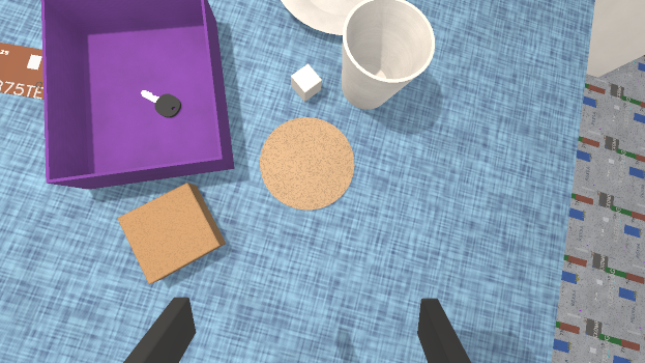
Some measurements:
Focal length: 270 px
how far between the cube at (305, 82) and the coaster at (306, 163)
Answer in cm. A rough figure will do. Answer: Close to 9 centimetres.
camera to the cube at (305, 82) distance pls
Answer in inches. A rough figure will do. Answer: The depth is 11 inches.
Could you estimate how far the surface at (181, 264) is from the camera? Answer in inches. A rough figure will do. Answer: It's about 10 inches away.
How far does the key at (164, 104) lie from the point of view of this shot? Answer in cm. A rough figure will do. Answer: Around 29 centimetres.
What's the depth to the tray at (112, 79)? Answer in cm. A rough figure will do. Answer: Estimated at 29 centimetres.
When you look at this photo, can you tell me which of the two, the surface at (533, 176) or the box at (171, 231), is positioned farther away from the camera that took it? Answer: The surface at (533, 176) is farther.
